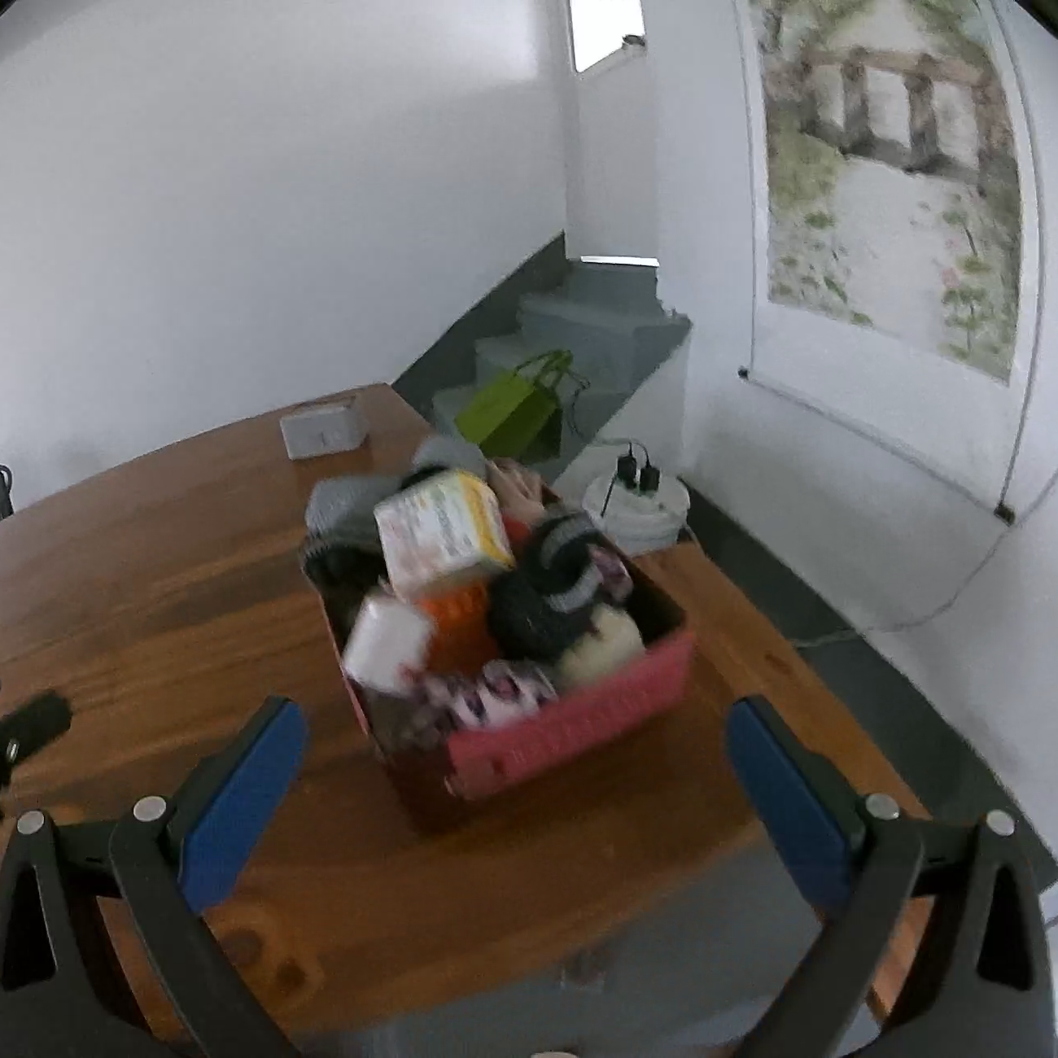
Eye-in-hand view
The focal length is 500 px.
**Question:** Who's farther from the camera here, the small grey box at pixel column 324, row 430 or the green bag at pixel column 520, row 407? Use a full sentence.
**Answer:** Between the small grey box at pixel column 324, row 430 and the green bag at pixel column 520, row 407, the greater distance from the camera belongs to the green bag.

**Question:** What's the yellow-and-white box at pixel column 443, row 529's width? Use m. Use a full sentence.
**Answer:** The width of the yellow-and-white box at pixel column 443, row 529 is 0.061 m.

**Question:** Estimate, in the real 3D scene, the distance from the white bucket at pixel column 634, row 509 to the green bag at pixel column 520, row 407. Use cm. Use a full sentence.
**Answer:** Between the white bucket at pixel column 634, row 509 and the green bag at pixel column 520, row 407, the distance is 40.9 cm.

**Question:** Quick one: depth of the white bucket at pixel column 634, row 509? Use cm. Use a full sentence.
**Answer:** The range from the camera to the white bucket at pixel column 634, row 509 is 127.6 cm.

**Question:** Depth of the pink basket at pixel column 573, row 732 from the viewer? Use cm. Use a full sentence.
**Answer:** From the lens, the pink basket at pixel column 573, row 732 is about 23.2 cm away.

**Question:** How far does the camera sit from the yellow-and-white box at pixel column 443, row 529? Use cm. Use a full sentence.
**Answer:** Along the camera's viewing axis, the yellow-and-white box at pixel column 443, row 529 is 23.0 cm out.

